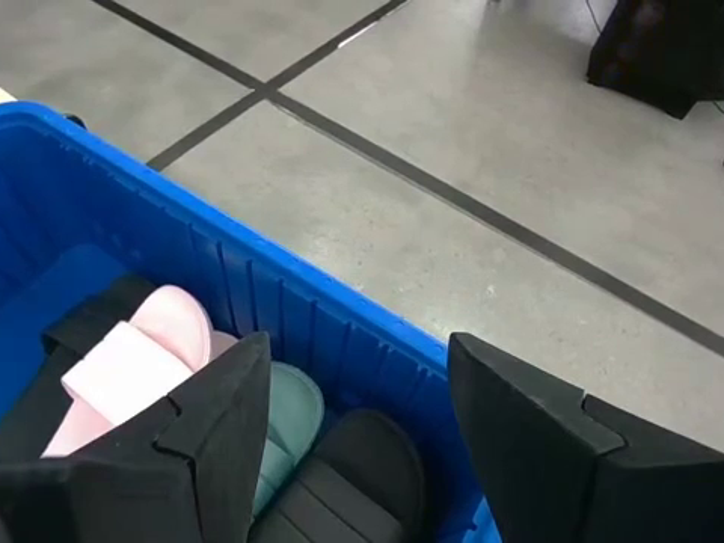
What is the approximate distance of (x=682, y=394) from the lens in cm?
152.8

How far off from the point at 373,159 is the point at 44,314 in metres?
1.568

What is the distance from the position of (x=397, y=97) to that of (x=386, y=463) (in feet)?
6.702

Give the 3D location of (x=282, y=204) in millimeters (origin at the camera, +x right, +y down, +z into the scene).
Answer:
(-292, -246, 1783)

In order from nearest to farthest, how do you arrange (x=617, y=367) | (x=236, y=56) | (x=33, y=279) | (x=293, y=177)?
(x=33, y=279)
(x=617, y=367)
(x=293, y=177)
(x=236, y=56)

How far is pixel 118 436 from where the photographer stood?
0.058m

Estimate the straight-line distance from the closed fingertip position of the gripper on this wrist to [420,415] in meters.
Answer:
0.300

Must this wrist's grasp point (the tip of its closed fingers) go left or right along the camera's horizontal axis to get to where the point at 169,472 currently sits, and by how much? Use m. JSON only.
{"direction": "left", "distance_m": 0.021}

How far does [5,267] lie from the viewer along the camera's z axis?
1.773ft

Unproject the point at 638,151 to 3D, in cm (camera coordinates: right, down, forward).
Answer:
(115.8, -50.4, 213.7)

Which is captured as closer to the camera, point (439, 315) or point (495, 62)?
point (439, 315)

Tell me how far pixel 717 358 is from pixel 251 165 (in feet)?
5.598

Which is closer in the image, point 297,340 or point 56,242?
point 297,340

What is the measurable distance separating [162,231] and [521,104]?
84.45 inches

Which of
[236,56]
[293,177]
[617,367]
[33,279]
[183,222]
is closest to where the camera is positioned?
[183,222]

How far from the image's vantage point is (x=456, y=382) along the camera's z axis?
0.107 m

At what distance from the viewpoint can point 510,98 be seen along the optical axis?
2.260m

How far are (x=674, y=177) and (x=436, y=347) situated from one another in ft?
7.080

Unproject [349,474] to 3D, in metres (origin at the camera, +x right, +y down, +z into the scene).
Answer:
(-0.010, 0.151, 0.366)

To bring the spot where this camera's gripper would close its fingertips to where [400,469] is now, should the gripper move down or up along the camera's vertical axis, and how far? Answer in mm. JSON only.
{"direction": "down", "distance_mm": 134}

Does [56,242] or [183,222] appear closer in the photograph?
[183,222]

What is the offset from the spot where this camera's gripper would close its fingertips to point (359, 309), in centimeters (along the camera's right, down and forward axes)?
(-0.5, 0.8, 22.7)

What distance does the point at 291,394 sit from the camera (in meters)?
0.398

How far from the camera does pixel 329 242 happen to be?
1713mm

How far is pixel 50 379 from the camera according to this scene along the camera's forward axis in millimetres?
424

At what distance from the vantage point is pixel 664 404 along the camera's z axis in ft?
4.930

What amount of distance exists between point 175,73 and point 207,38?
11.52 inches
